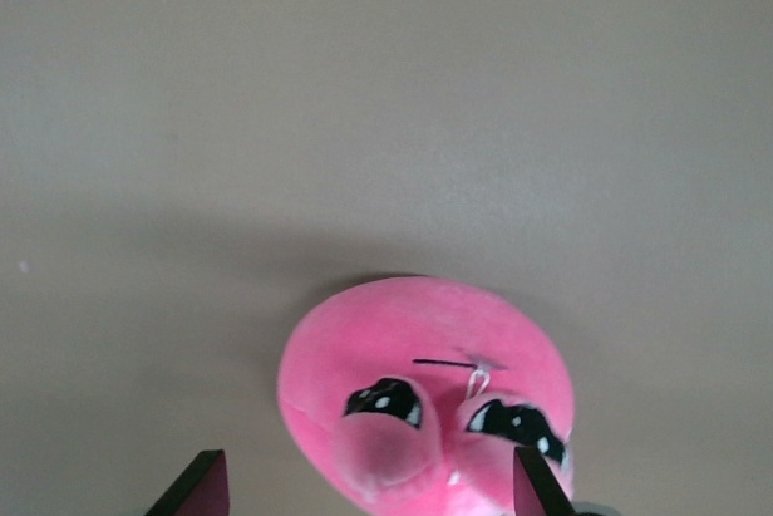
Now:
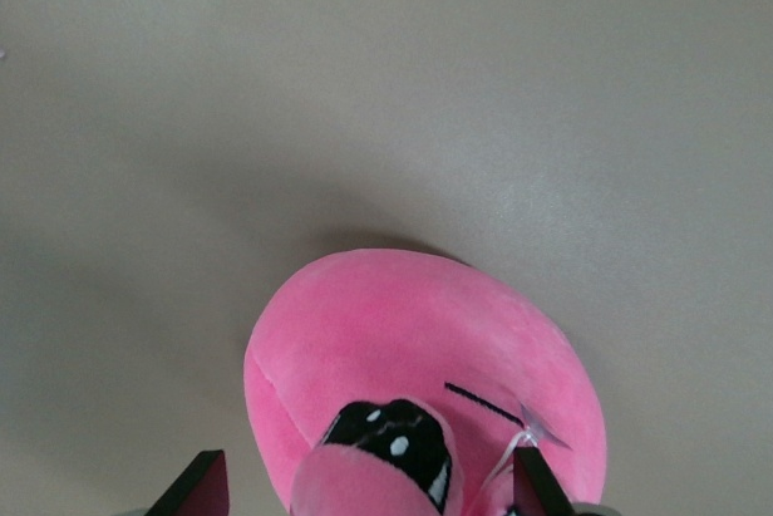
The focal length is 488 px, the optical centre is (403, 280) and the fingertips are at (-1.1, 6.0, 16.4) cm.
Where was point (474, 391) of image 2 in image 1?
[434, 357]
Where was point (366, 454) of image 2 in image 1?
[362, 413]
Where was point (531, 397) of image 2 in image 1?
[477, 347]
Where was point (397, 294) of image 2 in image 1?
[364, 316]
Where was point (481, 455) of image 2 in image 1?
[450, 395]
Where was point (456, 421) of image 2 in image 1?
[426, 381]
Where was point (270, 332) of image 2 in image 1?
[289, 377]
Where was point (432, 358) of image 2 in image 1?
[398, 348]
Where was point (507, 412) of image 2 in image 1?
[462, 362]
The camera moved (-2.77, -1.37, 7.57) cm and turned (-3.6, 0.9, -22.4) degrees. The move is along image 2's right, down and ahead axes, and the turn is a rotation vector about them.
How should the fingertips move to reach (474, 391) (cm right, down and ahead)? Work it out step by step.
In image 1: (434, 357)
Lens distortion: small
Without the rotation = (434, 357) rotated by (3.6, -0.9, 22.4) degrees = (401, 331)
Parallax in x = 401 - 474 = -73 px
Pixels from centre = 401 - 403 = -2 px
Depth = (focal length * move right - pixels from centre * move ahead) / parallax = (488 * (-2.77) - (-2) * 7.57) / (-73) = (-1351.76 - (-15.14)) / (-73) = -1336.62 / (-73) = 18.3 cm
Right of the camera = (x - centre x) * depth / focal length = (474 - 403) * 18.3 / 488 = 2.7 cm
Down from the camera = (y - centre y) * depth / focal length = (391 - 280) * 18.3 / 488 = 4.2 cm
Offset = (right, down, depth) - fingertips = (2.7, 4.2, 18.3) - (-1.1, 6.0, 16.4) = (3.8, -1.8, 1.9) cm
Is that point where the fingertips would close? no
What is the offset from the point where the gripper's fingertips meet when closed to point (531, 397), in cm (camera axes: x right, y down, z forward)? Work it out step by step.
In image 1: (477, 347)
Lens distortion: small
Without the rotation = (477, 347) rotated by (3.6, -0.9, 22.4) degrees = (444, 338)
Parallax in x = 444 - 531 = -87 px
Pixels from centre = 444 - 403 = 41 px
Depth = (focal length * move right - pixels from centre * move ahead) / parallax = (488 * (-2.77) - 41 * 7.57) / (-87) = (-1351.76 - 310.37) / (-87) = -1662.13 / (-87) = 19.1 cm
Right of the camera = (x - centre x) * depth / focal length = (531 - 403) * 19.1 / 488 = 5.0 cm
Down from the camera = (y - centre y) * depth / focal length = (397 - 280) * 19.1 / 488 = 4.6 cm
Offset = (right, down, depth) - fingertips = (5.0, 4.6, 19.1) - (-1.1, 6.0, 16.4) = (6.1, -1.4, 2.7) cm
Is that point where the fingertips would close? no
